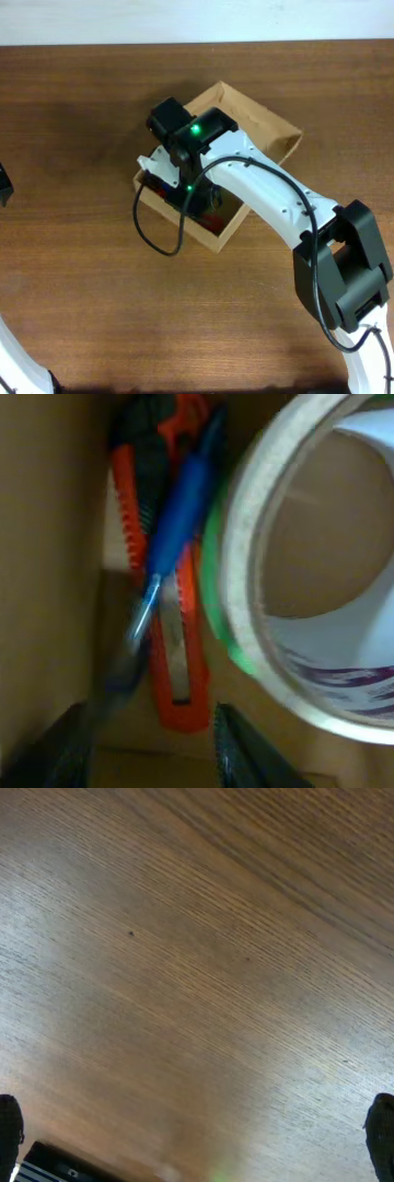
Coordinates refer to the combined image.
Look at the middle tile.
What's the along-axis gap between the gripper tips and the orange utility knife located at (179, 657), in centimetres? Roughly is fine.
6
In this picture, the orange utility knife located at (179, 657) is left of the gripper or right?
right
